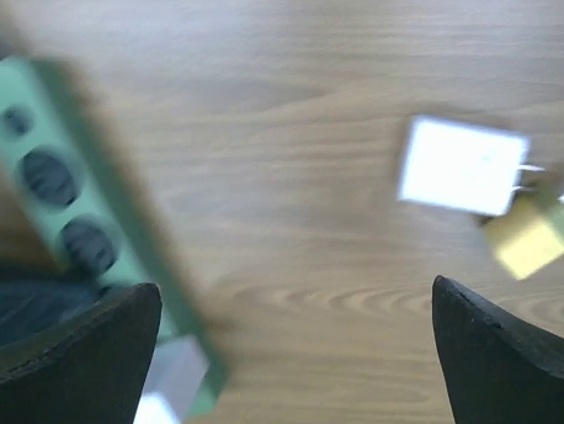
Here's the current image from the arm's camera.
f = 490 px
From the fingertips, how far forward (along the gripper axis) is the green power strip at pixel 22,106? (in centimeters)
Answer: ~13.7 centimeters
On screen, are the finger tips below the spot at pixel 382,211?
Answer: yes
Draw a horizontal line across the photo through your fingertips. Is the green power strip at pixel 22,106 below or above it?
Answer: above
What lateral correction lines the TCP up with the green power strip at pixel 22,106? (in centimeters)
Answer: 15.0 centimeters left
